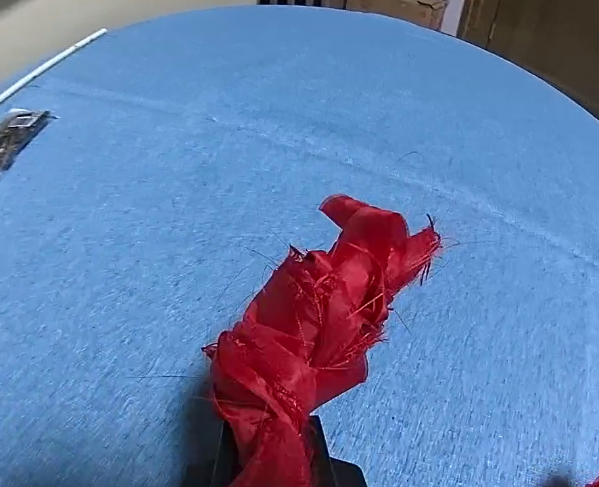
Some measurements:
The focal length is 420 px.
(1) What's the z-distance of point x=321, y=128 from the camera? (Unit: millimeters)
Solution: 312 mm
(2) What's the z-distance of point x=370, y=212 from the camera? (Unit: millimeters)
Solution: 121 mm
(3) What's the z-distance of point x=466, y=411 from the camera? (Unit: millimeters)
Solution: 166 mm
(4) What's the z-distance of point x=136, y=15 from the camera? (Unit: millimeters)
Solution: 556 mm
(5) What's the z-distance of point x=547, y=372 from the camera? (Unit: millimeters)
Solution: 183 mm
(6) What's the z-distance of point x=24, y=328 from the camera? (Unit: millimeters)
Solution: 176 mm
